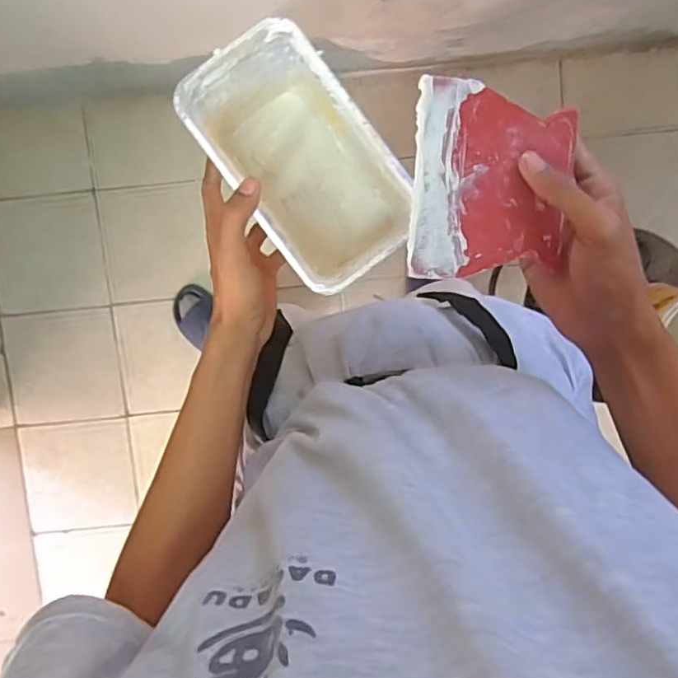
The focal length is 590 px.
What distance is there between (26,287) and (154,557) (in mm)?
1368

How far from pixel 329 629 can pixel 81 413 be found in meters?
1.558

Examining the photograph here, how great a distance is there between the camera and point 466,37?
47.04 inches

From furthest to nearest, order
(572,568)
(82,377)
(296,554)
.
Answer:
(82,377) → (296,554) → (572,568)

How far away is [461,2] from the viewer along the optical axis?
1008 mm

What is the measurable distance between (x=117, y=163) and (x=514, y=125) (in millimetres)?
1355

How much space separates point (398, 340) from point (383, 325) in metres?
0.029

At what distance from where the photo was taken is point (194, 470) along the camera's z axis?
0.449m

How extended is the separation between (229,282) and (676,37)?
1.415 meters

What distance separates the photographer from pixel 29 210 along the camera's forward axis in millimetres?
1531

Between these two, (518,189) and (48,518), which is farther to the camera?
(48,518)

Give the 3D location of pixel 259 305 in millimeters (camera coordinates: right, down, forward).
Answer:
(-64, -29, 478)

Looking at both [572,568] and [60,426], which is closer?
[572,568]

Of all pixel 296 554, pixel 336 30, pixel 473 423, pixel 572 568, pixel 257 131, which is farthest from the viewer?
pixel 336 30

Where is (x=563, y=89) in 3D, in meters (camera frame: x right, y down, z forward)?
(0.575, -0.638, 1.437)

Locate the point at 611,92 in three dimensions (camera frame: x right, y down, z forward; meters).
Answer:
(0.690, -0.624, 1.425)

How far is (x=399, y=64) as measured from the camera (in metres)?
1.400

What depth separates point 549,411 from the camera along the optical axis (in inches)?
15.71

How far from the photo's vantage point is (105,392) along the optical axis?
1617 mm

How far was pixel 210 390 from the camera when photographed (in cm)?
46.0

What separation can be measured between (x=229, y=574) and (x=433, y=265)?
0.212 meters

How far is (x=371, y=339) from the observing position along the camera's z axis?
542 millimetres
